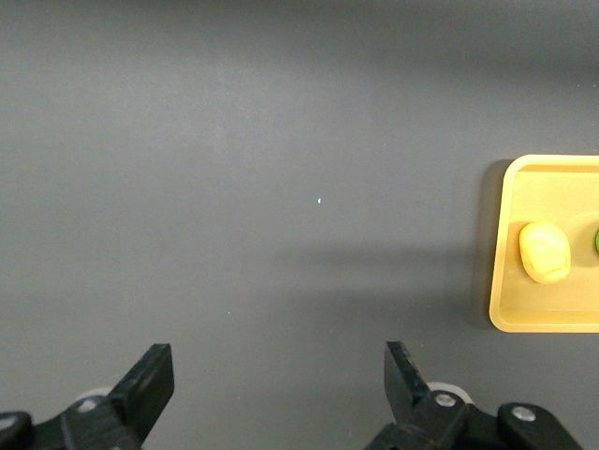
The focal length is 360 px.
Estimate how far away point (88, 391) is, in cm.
57.5
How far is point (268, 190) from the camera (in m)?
0.53
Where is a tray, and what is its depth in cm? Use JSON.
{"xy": [554, 187], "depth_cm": 53.5}
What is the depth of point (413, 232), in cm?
54.4
